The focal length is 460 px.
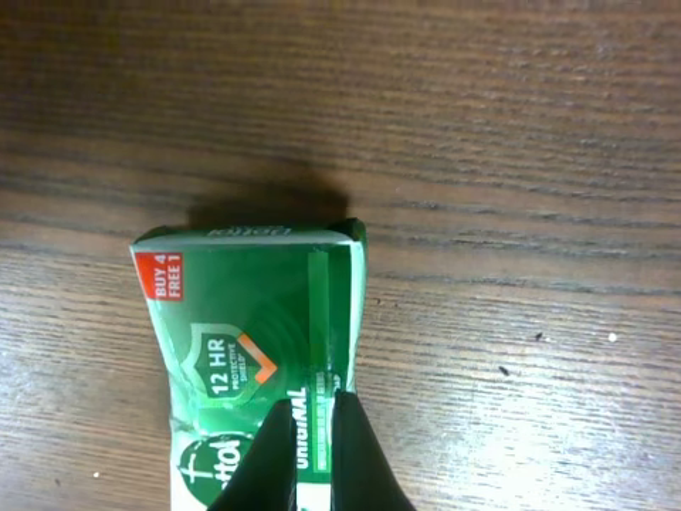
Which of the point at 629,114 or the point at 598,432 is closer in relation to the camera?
the point at 629,114

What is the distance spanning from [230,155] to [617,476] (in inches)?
5.86

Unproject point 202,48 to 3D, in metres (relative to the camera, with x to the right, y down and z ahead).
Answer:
(-0.036, -0.054, 0.117)

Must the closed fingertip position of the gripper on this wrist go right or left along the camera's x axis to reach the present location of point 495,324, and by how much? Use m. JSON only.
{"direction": "right", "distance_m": 0.053}

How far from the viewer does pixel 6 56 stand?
11.8cm

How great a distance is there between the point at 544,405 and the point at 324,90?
11.0 cm

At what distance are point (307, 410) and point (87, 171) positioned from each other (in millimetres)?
91

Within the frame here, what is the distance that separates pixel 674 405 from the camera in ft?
0.456

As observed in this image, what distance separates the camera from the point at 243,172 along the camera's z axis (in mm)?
125

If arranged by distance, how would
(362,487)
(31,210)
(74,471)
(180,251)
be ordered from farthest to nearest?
(74,471), (31,210), (180,251), (362,487)

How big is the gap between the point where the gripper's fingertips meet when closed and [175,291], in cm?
4.1

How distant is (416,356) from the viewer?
0.138 m

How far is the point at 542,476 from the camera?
0.484 feet

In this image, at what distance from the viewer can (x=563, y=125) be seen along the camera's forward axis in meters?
0.120

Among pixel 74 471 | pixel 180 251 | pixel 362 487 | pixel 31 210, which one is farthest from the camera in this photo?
pixel 74 471

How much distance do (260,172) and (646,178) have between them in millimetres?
99

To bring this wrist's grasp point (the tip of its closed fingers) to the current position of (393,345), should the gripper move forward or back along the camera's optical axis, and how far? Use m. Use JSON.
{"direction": "forward", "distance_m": 0.043}

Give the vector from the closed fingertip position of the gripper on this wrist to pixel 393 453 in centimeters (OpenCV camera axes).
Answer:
(2.6, 2.8, 5.3)

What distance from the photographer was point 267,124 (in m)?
0.121

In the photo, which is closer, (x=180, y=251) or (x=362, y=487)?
(x=362, y=487)

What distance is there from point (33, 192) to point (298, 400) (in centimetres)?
9.9

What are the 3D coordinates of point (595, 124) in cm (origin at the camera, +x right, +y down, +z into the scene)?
(6.2, -3.3, 11.9)

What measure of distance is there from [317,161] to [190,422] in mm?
75

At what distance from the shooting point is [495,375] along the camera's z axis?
0.455ft

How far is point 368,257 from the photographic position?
130 millimetres

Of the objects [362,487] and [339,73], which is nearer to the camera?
[362,487]

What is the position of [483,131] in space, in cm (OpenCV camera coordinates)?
(3.6, -3.2, 12.1)
